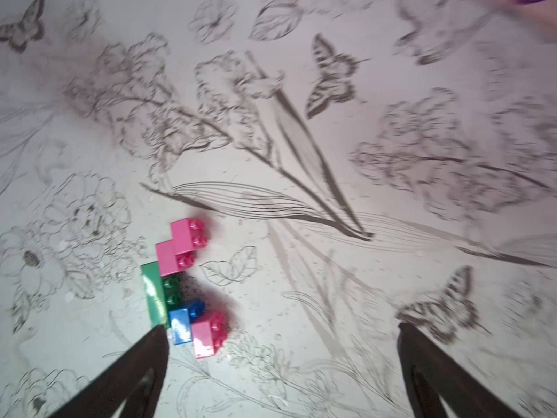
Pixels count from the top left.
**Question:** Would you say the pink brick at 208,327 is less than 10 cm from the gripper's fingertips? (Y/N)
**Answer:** N

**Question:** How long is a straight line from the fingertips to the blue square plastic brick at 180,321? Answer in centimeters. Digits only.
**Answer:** 18

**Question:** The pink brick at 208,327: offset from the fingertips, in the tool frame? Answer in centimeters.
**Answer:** 7 to the left / 11 down / 9 forward

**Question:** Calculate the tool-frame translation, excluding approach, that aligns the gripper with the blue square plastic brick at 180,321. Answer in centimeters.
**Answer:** 10 to the left / 11 down

